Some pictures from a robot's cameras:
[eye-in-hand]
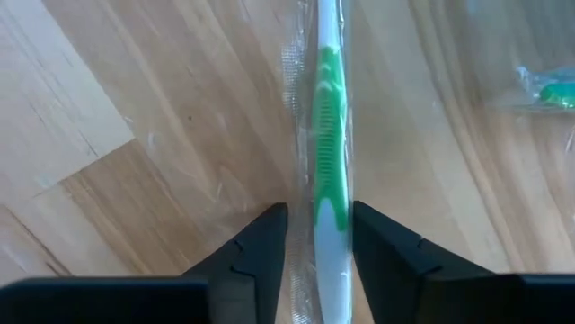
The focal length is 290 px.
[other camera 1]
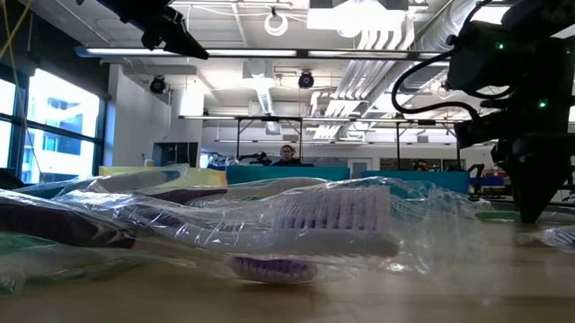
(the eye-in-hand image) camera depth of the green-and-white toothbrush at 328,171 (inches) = 3.6
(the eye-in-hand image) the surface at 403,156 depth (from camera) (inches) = 3.9
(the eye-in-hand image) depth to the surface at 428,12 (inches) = 3.5
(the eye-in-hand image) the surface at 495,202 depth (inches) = 4.1
